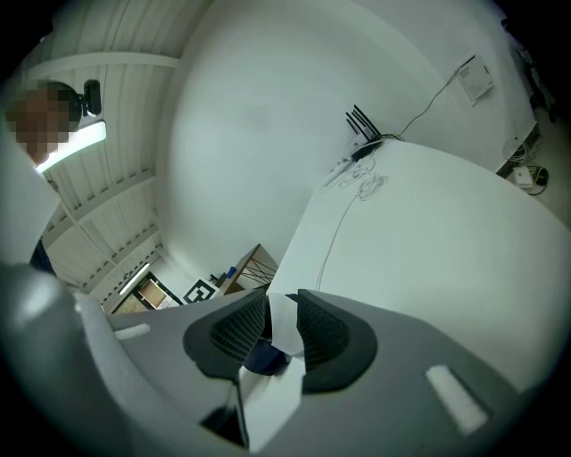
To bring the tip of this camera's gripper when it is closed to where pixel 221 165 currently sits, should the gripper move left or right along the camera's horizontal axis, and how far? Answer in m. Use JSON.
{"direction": "left", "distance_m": 0.584}

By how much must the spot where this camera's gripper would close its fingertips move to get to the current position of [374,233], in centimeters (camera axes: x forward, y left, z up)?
(13.4, -18.7, 3.4)

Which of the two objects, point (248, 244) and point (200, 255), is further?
point (200, 255)

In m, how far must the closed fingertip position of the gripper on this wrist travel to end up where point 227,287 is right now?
1.33

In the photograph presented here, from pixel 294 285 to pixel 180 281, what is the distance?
4732mm

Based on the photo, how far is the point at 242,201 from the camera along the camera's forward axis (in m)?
1.31

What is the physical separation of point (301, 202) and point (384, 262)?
978 mm

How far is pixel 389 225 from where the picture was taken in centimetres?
21.8

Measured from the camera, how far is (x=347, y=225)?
343 millimetres

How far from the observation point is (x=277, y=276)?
1.544 ft

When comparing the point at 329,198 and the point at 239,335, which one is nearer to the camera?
the point at 239,335

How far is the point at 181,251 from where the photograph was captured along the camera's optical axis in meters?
2.60

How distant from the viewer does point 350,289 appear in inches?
7.82

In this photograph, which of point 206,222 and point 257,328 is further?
point 206,222

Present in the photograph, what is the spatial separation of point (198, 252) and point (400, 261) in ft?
9.19

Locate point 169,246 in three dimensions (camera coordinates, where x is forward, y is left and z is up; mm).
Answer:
(2779, 2881, -578)

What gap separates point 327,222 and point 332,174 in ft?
1.62

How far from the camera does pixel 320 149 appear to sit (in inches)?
33.76

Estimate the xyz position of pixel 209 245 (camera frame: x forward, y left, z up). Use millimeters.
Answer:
(1989, 1204, -354)

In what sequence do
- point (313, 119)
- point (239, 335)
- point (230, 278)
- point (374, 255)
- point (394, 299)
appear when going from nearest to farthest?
point (239, 335)
point (394, 299)
point (374, 255)
point (313, 119)
point (230, 278)

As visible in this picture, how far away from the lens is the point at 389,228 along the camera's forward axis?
21.3cm

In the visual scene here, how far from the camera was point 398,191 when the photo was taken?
248mm

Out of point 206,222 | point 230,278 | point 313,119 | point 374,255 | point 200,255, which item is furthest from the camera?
point 200,255

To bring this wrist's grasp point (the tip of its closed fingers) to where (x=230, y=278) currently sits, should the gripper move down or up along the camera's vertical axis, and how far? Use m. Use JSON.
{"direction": "down", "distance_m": 0.581}

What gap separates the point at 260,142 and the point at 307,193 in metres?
0.54

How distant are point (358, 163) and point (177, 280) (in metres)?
5.01

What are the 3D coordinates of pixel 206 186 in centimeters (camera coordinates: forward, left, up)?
(134.2, 85.8, 41.8)
